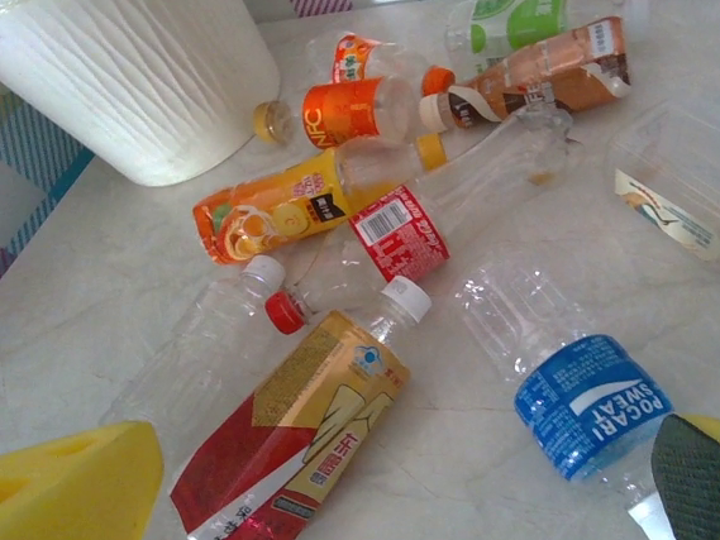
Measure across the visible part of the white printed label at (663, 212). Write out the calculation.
Real size ≈ 7.4 cm
Edges: (615, 178), (718, 252)
Apparent size = √((718 − 615)² + (252 − 178)²) = 127 px
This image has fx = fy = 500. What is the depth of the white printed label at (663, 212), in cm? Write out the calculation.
Distance = focal length × real size ÷ apparent size = 500 × 7.4 ÷ 127 = 29.1 cm
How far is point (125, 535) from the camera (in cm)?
8.3
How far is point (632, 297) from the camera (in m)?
0.305
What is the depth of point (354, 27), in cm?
58.8
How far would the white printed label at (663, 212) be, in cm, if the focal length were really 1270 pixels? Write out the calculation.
Distance = focal length × real size ÷ apparent size = 1270 × 7.4 ÷ 127 = 74.0 cm
